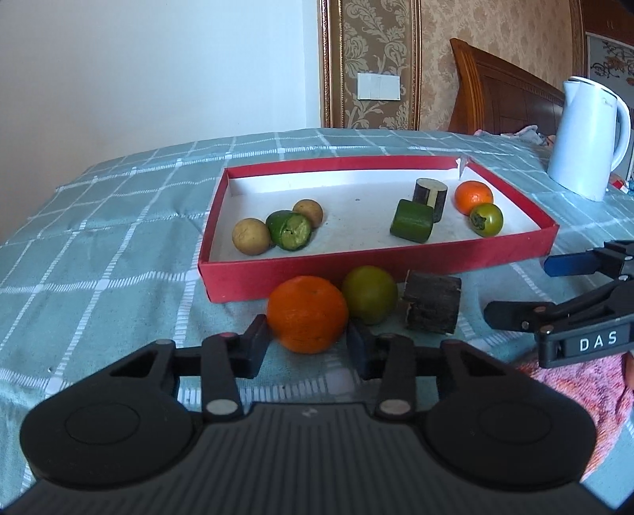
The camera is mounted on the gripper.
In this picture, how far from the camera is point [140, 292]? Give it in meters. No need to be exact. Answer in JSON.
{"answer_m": 0.20}

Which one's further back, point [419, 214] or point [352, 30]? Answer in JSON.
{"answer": "point [352, 30]"}

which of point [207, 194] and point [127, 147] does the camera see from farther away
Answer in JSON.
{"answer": "point [127, 147]"}

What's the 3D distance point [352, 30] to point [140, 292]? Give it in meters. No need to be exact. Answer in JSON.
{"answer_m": 0.89}

